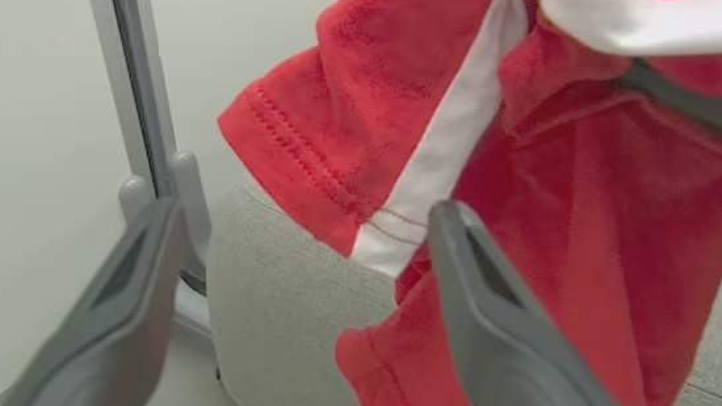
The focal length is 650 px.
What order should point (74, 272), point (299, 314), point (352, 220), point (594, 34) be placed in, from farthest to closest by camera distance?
point (74, 272) → point (299, 314) → point (352, 220) → point (594, 34)

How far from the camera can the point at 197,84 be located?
80.0cm

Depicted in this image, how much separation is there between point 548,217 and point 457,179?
0.033 metres

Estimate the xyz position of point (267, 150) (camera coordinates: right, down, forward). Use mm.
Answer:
(-25, -14, 170)

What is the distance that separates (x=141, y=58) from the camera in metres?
0.723

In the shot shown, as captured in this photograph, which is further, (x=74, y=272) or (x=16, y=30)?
(x=74, y=272)

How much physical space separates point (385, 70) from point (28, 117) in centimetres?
59.0

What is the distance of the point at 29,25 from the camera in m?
0.602

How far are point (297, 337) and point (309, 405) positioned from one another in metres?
0.067

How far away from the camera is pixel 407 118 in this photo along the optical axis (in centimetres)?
15.3

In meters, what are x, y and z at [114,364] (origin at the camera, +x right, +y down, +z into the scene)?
(-0.029, 0.019, 0.076)

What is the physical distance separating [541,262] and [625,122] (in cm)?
4.3

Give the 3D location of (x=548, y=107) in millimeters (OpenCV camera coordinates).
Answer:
(45, -24, 157)

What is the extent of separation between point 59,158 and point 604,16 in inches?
25.93

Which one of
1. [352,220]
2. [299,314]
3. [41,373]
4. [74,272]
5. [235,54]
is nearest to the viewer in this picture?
[41,373]

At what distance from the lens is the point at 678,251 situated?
17.2cm

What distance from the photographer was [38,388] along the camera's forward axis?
0.068 metres

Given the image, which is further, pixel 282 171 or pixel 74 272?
pixel 74 272

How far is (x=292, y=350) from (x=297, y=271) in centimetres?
7.0

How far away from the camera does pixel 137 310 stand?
0.264 ft

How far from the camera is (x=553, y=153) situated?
0.170m

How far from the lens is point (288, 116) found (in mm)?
168

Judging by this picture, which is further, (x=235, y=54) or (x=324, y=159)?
(x=235, y=54)
